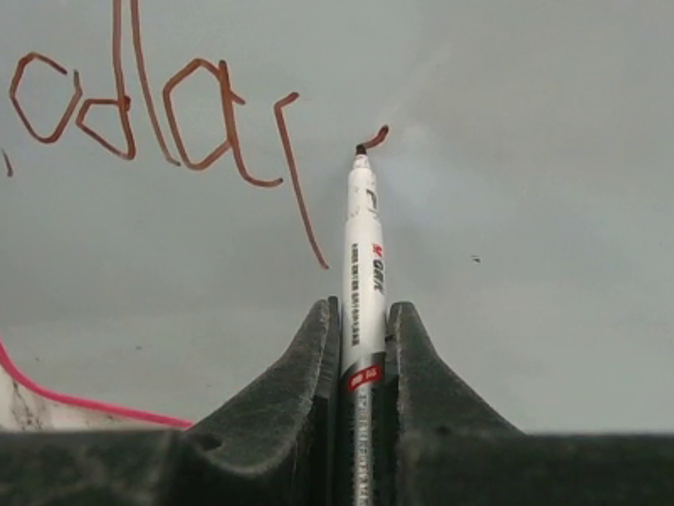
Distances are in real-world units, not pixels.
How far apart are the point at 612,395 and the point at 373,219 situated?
130mm

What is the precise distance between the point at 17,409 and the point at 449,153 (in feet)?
0.911

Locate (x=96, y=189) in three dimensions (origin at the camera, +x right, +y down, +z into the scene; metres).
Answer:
(-0.081, -0.022, 0.231)

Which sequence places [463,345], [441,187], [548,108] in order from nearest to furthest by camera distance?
[548,108]
[441,187]
[463,345]

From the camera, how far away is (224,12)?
175 mm

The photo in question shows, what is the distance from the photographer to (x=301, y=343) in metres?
0.118

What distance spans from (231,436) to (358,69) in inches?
4.72

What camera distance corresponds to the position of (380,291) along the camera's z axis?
143 millimetres

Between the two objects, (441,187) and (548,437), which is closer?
(548,437)

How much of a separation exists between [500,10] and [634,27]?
0.032m

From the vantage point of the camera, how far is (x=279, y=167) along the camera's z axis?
0.204m

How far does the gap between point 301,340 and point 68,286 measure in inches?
7.13

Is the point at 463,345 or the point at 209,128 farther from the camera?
the point at 463,345

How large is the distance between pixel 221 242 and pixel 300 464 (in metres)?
0.169

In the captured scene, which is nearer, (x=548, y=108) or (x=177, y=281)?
(x=548, y=108)

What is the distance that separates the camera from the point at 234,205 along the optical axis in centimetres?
21.9

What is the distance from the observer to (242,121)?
197mm

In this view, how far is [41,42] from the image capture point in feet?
0.643

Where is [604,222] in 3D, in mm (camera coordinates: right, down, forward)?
(78, -9, 186)

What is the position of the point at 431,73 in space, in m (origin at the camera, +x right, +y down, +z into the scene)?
(0.025, -0.047, 0.170)

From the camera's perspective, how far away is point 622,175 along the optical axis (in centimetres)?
17.4

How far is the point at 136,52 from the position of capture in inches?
7.48

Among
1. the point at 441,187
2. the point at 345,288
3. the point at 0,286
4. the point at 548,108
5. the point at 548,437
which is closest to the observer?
the point at 548,437
